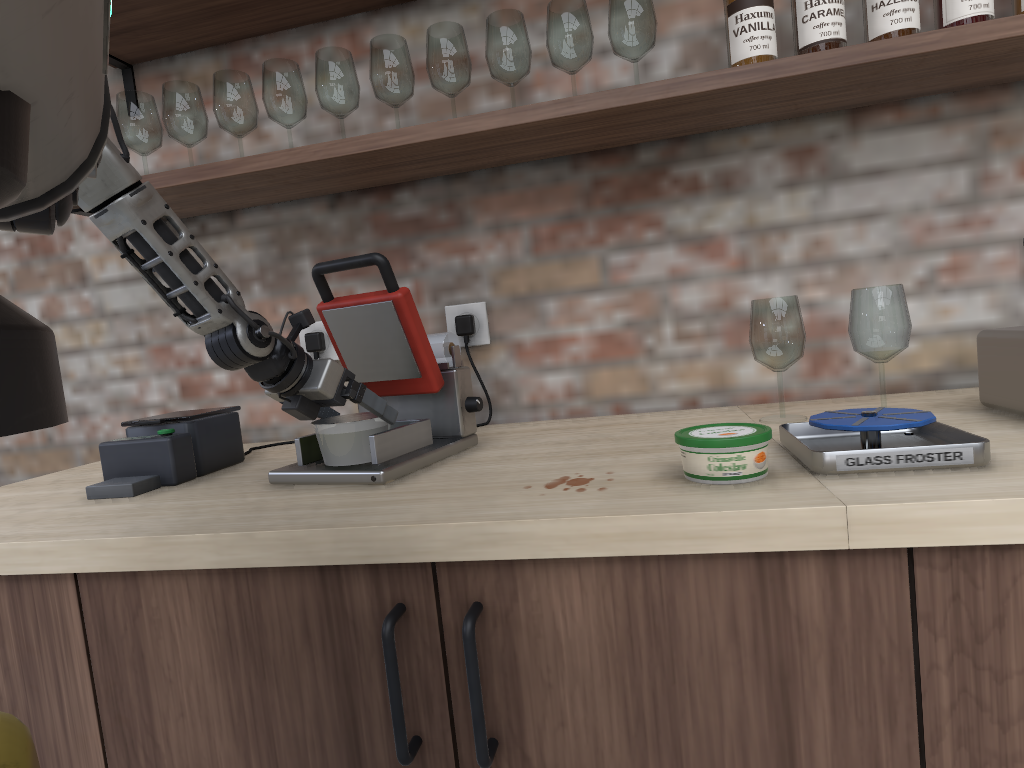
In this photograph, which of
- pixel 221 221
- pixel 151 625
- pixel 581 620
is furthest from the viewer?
pixel 221 221

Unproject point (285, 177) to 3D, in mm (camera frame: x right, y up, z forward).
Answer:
(-402, 367, 1134)

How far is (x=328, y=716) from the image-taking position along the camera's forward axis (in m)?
0.669

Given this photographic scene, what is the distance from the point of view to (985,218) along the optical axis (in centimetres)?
106.1

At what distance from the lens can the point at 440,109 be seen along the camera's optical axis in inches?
48.33

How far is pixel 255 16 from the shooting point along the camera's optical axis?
47.63 inches

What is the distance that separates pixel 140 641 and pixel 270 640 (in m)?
0.161

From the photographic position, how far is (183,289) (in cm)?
70.1

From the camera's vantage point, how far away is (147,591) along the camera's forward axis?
2.297 feet

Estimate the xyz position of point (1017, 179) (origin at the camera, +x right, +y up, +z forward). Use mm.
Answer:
(829, 335, 1047)

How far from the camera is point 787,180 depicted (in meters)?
1.117

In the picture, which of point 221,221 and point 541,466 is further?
point 221,221

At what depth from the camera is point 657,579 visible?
58.5 centimetres

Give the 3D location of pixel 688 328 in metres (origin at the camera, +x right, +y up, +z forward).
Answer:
(0.325, 0.102, 1.174)

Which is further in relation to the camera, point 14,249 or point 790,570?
point 14,249

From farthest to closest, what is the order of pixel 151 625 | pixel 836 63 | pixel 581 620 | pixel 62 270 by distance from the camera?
pixel 62 270, pixel 836 63, pixel 151 625, pixel 581 620

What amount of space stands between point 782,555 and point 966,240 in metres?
0.829

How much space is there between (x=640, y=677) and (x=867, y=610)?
0.208 m

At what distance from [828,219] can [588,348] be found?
0.472 meters

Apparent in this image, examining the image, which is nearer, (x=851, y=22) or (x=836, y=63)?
(x=836, y=63)

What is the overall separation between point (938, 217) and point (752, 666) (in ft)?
2.912

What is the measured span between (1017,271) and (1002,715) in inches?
32.26

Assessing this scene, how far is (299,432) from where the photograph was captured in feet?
4.446
